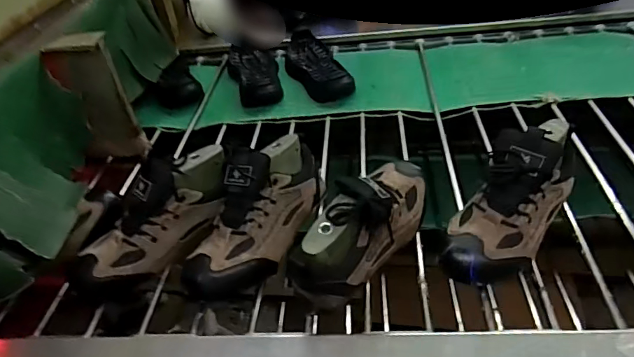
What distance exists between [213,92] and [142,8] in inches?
10.44

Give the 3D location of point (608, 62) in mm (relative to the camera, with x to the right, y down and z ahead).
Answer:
(584, -232, 905)

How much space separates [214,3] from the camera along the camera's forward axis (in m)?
1.141

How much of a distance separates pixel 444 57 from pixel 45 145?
0.828m

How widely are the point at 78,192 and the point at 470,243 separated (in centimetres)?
55.4

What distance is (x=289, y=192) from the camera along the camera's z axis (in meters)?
0.627

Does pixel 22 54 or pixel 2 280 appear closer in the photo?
pixel 2 280

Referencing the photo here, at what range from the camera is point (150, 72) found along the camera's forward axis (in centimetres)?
100.7

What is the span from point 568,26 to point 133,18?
3.329 feet

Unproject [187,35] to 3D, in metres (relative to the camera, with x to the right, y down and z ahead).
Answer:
(-0.351, -0.389, 1.227)

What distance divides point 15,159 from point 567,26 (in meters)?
1.157

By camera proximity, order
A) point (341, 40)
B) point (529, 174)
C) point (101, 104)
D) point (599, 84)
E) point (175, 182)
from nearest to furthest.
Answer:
point (529, 174) < point (175, 182) < point (101, 104) < point (599, 84) < point (341, 40)

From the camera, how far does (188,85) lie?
0.964 metres

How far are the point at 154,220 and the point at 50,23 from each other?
42.3cm

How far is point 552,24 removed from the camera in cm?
108.9

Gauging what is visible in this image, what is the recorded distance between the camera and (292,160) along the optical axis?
65.3 centimetres

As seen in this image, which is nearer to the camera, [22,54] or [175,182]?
[175,182]

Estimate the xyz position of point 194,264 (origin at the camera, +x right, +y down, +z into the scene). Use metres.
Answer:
(-0.153, 0.108, 0.565)

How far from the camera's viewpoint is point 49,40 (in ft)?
2.445

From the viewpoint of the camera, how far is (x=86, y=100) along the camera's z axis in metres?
0.764

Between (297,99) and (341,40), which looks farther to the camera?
(341,40)

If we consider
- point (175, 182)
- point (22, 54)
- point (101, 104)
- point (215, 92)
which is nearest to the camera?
point (175, 182)

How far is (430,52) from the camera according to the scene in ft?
3.492
